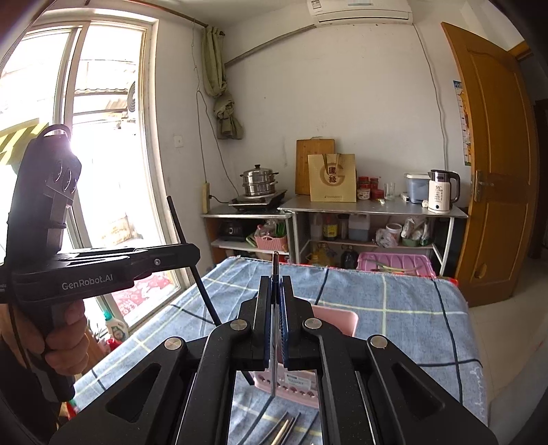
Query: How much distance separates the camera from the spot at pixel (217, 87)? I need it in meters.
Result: about 1.385 m
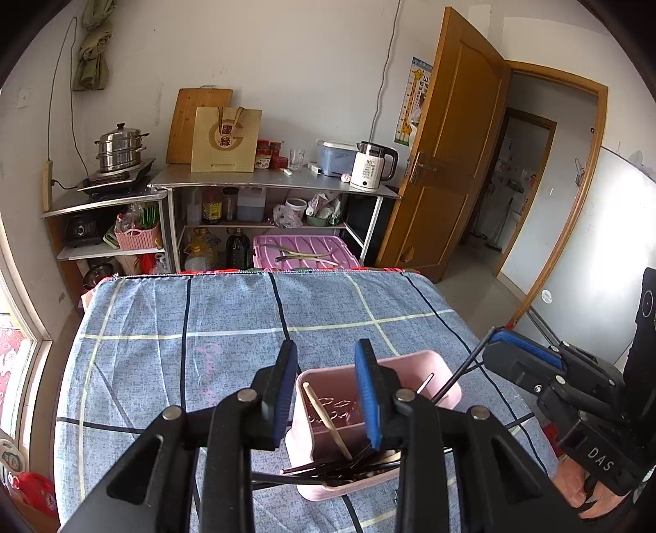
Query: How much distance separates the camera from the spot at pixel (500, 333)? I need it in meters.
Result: about 0.120 m
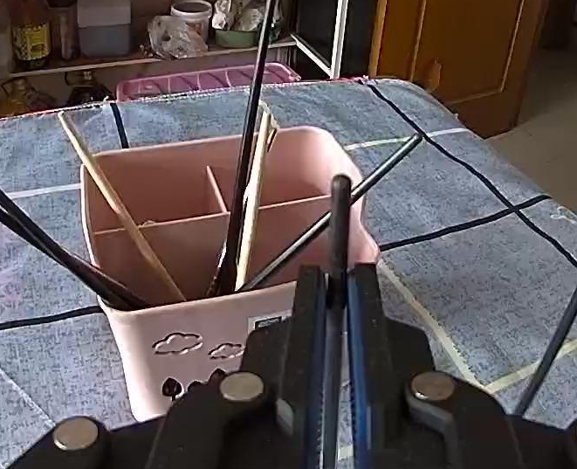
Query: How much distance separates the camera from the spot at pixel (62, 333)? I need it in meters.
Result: about 0.353 m
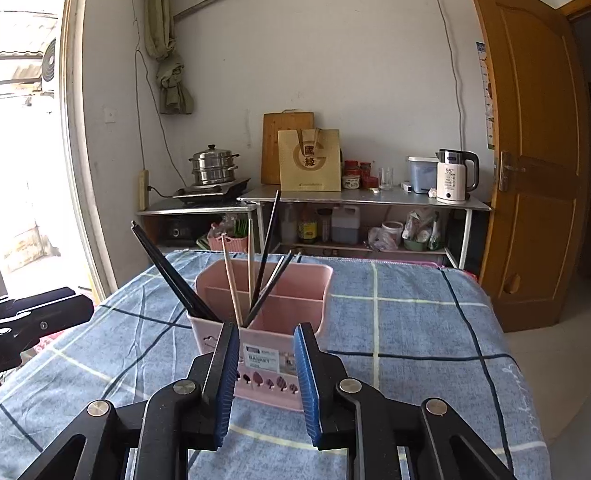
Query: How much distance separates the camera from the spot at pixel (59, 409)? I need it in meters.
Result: about 0.229 m
